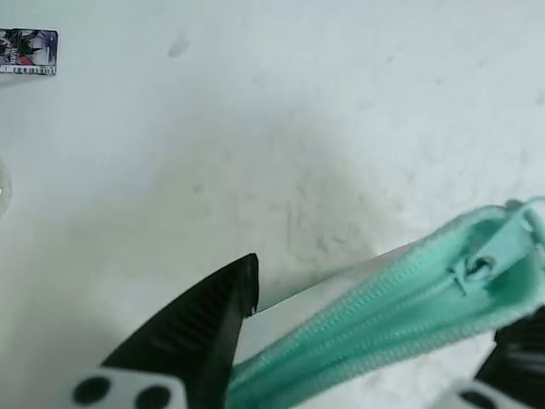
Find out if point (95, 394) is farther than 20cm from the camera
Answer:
no
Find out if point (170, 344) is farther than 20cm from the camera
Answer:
no
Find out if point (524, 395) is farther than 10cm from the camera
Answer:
no
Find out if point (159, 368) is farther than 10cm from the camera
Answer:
no
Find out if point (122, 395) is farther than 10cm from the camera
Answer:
no
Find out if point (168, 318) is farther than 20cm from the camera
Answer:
no
